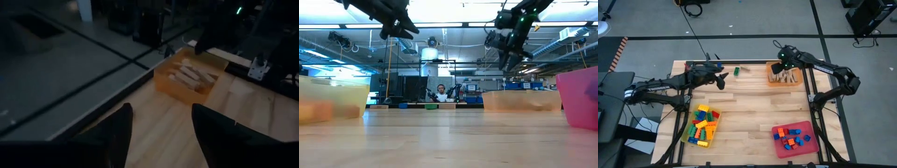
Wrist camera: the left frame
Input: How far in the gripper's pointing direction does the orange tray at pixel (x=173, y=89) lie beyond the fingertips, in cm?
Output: 34.6
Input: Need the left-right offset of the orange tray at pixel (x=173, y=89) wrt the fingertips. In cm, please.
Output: right by 6.1
